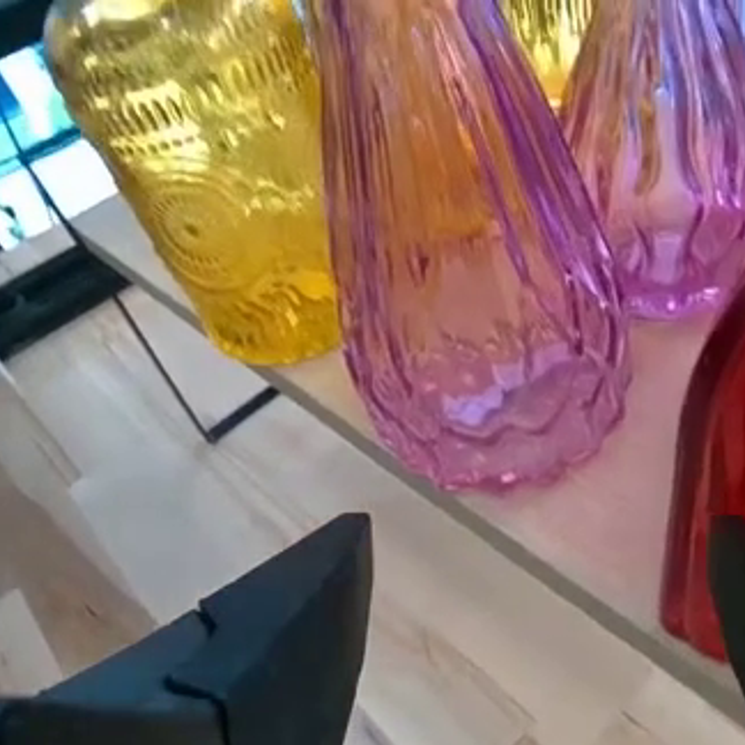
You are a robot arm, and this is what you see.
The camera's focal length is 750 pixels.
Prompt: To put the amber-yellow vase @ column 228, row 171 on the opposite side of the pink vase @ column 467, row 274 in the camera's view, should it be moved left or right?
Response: right

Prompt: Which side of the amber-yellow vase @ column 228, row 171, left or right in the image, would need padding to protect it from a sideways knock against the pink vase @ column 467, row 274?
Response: right

